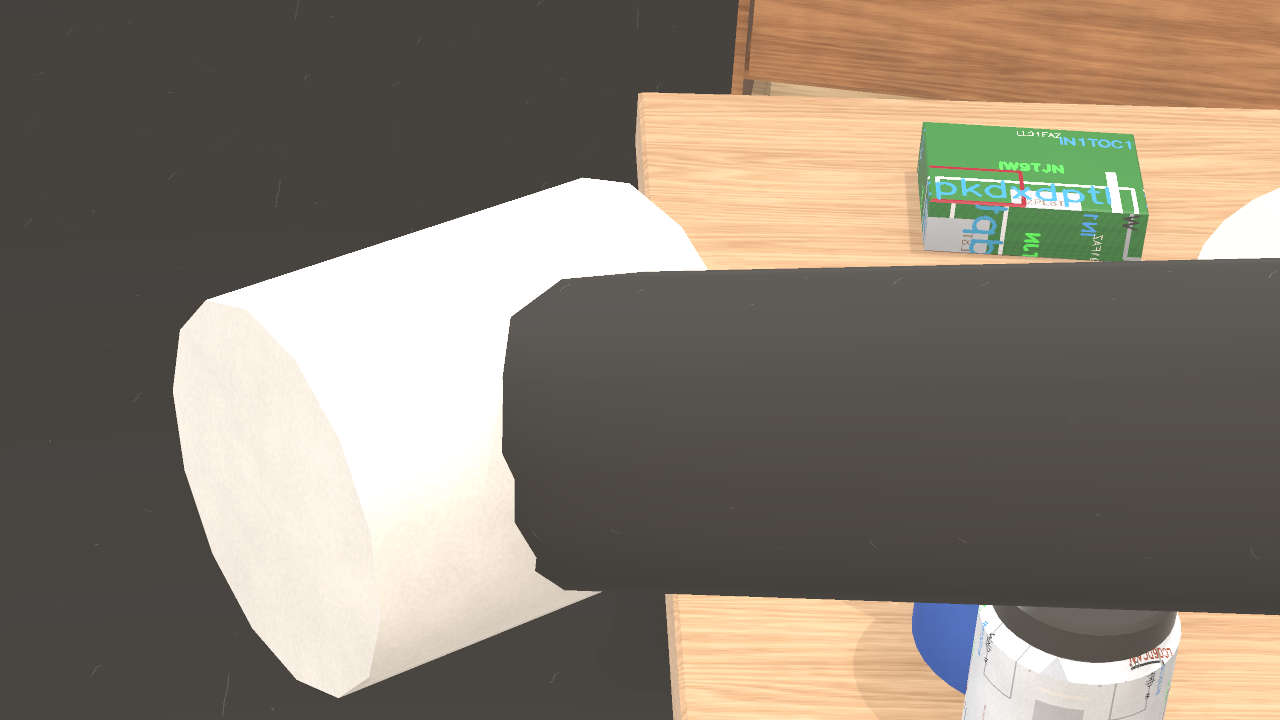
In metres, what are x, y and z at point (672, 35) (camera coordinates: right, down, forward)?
(0.034, -0.336, 3.280)

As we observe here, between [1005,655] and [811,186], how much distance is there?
445 mm

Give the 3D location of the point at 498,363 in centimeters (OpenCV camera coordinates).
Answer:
(-2.3, 0.1, 51.5)

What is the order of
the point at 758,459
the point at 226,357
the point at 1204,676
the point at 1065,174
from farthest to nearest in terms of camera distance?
the point at 1065,174
the point at 1204,676
the point at 226,357
the point at 758,459

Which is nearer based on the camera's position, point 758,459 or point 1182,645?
point 758,459

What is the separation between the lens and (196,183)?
9.855ft

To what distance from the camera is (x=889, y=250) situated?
1.378m

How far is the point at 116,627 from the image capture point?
97.67 inches

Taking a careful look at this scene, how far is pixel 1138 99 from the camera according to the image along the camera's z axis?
2231 mm

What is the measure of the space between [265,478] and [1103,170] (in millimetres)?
908

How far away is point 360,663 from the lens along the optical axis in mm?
519

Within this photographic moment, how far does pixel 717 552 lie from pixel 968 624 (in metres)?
0.637

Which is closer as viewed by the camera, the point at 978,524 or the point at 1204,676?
the point at 978,524

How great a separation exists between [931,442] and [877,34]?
5.809 ft

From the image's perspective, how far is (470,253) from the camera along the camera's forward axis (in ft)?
1.741

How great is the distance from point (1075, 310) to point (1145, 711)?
0.564 metres

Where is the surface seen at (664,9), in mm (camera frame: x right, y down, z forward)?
(26, -368, 3323)

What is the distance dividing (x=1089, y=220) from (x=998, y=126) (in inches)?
2.92

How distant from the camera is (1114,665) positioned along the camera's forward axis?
1000 mm

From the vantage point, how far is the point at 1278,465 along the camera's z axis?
1.475 ft

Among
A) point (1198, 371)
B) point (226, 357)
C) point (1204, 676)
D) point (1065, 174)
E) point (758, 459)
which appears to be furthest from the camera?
point (1065, 174)

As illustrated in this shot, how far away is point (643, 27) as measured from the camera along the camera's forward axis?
329.0 centimetres

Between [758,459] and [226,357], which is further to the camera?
[226,357]
